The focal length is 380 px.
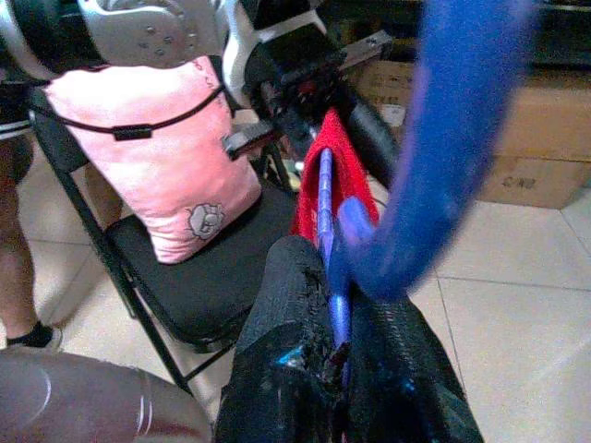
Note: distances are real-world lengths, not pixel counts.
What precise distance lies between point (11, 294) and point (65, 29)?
0.943m

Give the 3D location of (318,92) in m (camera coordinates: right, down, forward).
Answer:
(0.013, -0.067, 0.195)

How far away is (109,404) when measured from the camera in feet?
1.161

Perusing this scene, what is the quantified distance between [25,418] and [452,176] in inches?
14.31

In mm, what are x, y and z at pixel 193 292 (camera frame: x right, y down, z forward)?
(-191, 137, 702)

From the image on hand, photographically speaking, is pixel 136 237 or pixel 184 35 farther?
pixel 136 237

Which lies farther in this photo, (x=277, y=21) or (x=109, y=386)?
(x=109, y=386)

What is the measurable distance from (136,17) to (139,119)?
17.04 inches

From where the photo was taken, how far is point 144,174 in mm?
639

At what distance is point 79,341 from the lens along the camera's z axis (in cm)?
107.2

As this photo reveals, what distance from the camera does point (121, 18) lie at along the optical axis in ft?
0.696

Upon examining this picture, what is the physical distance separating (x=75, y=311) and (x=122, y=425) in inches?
36.86

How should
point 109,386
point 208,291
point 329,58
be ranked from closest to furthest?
point 329,58, point 109,386, point 208,291

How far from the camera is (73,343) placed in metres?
1.067

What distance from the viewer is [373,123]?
194 mm

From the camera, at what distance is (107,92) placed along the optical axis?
59.0 centimetres

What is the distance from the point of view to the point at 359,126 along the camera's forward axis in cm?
19.6
